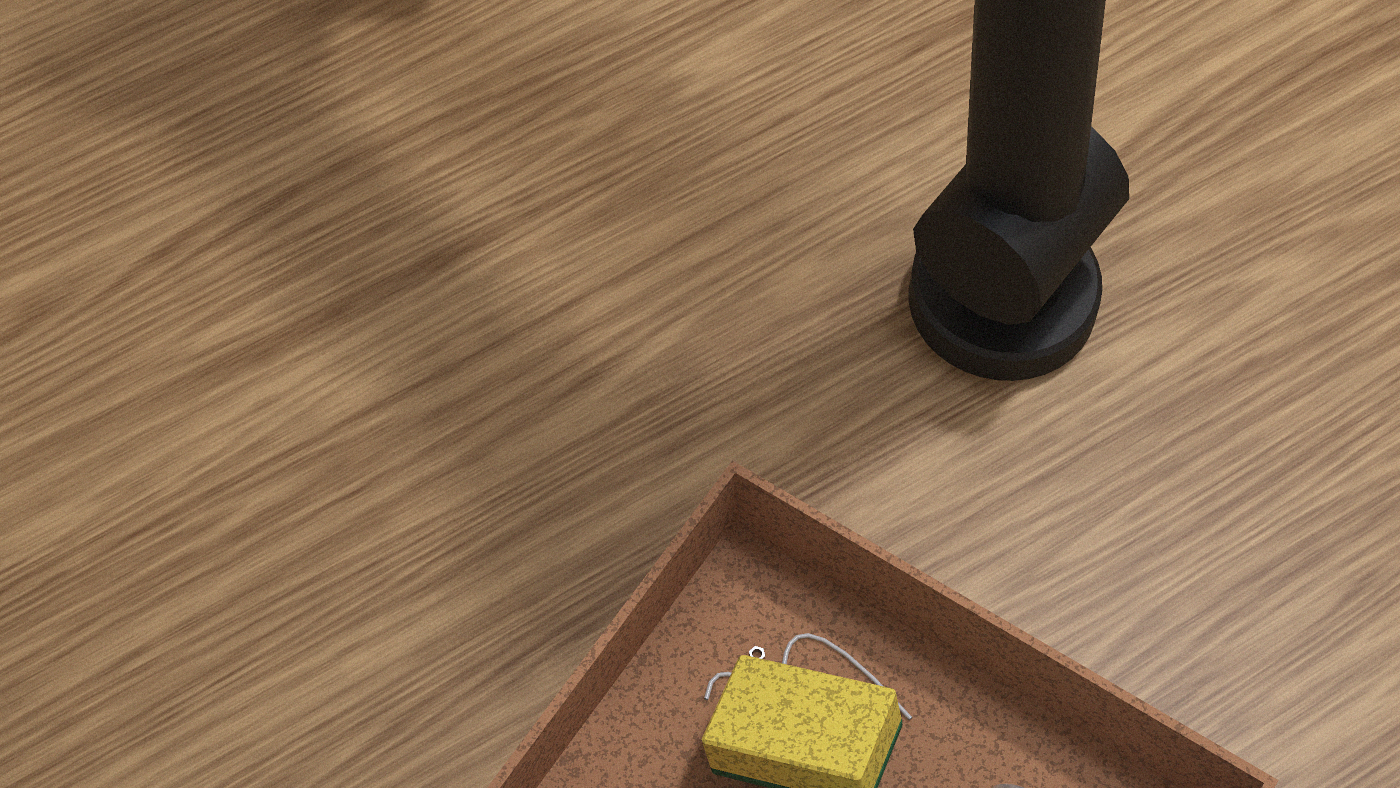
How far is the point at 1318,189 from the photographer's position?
1.913 meters

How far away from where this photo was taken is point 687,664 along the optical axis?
5.605 ft

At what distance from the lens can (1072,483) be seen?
5.857 feet

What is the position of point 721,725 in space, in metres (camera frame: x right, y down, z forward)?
(0.013, 0.206, 1.619)

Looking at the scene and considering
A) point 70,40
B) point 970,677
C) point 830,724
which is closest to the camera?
point 830,724

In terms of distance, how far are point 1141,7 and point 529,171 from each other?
0.489 metres

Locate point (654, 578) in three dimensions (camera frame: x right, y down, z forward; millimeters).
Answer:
(-29, 117, 1659)

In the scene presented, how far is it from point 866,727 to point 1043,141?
1.253ft

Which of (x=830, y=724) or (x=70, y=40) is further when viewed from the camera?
(x=70, y=40)

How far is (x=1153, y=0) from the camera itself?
199.9 centimetres

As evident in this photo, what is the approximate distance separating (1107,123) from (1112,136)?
0.040 ft

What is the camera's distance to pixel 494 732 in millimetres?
1685

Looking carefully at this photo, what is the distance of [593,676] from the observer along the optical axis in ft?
5.401

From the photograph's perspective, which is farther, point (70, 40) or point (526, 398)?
point (70, 40)

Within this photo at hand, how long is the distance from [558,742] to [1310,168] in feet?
2.352

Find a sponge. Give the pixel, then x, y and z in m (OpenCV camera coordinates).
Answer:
(801,728), at (0.063, 0.206, 1.606)

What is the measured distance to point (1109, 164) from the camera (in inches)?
68.41

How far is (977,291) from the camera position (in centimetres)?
175.8
